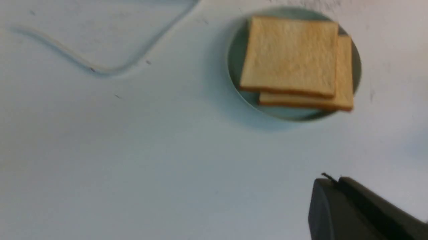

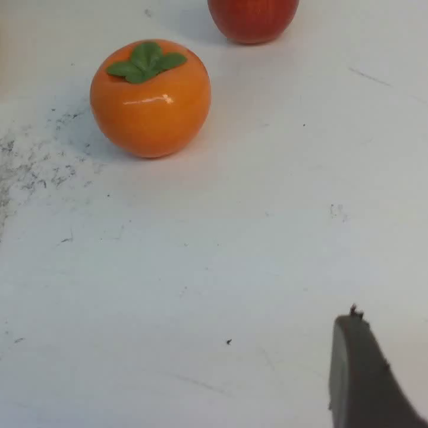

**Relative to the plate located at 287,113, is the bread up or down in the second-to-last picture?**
Up.

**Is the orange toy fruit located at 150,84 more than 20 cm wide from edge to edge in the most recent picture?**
No.

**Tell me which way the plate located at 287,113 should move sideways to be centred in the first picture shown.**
Left.

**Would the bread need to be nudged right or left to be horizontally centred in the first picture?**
Left.

